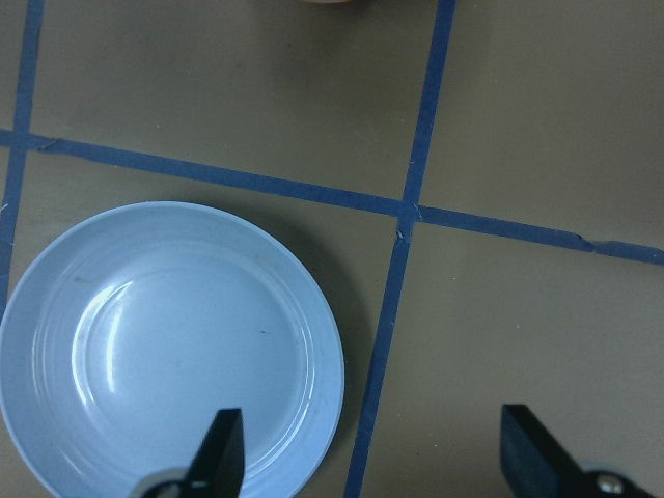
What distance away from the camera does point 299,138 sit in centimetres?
28.9

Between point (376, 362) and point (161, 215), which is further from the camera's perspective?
point (376, 362)

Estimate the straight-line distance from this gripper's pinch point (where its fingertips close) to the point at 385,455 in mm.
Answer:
164

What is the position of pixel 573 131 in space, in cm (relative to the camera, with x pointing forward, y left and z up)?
(28.8, -14.3, 7.1)

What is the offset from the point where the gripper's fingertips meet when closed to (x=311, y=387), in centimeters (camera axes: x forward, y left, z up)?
(13.5, 2.5, -2.7)

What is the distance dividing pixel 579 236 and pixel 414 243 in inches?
3.96

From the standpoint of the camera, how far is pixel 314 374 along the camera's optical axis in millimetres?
294

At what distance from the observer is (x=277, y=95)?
0.941 ft

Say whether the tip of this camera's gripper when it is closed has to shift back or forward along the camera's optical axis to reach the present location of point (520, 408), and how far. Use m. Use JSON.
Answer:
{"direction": "back", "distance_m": 0.019}

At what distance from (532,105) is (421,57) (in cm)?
7.2

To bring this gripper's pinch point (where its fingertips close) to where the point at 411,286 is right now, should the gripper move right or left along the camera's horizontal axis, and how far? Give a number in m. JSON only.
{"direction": "right", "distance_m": 0.036}

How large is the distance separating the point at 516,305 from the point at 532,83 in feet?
0.439

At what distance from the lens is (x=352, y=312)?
0.298 meters

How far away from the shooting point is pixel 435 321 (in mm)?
298

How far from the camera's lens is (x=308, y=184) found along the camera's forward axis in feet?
0.956

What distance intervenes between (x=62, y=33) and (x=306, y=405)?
0.266m

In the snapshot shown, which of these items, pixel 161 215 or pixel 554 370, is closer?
pixel 161 215

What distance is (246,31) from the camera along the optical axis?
0.931 feet

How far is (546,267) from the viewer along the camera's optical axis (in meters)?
0.295

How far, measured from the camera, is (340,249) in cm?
29.5

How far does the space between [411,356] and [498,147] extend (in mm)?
138

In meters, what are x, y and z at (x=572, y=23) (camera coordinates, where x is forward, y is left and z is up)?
(0.283, -0.140, 0.133)

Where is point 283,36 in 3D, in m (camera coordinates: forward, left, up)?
(0.284, 0.030, 0.125)

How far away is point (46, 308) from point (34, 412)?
0.064 m
